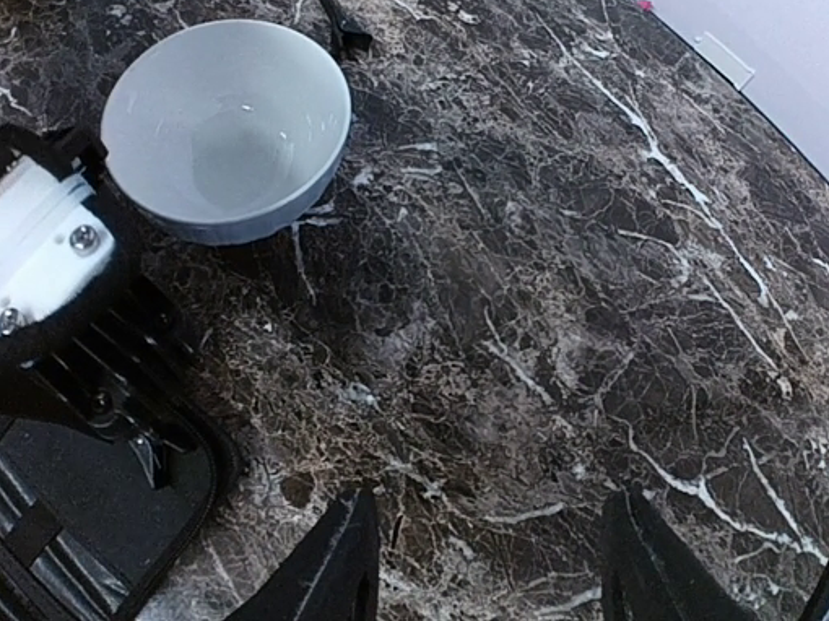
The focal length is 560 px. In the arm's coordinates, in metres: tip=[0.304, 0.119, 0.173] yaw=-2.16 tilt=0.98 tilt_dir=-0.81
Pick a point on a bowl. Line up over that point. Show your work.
Bowl: at (223, 130)
Going straight down, the gripper lands at: (378, 511)
Gap right in the picture ~ -0.102 m
Gap up in the picture ~ 0.180 m
Picture right, in the arm's axes = (cos(yaw), sin(yaw)) = (cos(-2.16), sin(-2.16)) = (-0.556, -0.831)
Picture up, in the arm's axes = (-sin(yaw), cos(yaw)) = (0.831, -0.556)
Move = gap right * picture right + gap up * picture up = -0.102 * (-0.556, -0.831) + 0.180 * (0.831, -0.556) = (0.206, -0.015) m
Goal = tip + move = (0.304, 0.119) + (0.206, -0.015) = (0.510, 0.104) m
Distance to move = sqrt(0.206**2 + (-0.015)**2) = 0.207 m
Lined up before the move (within 0.02 m)? 0.207 >= 0.02, so no
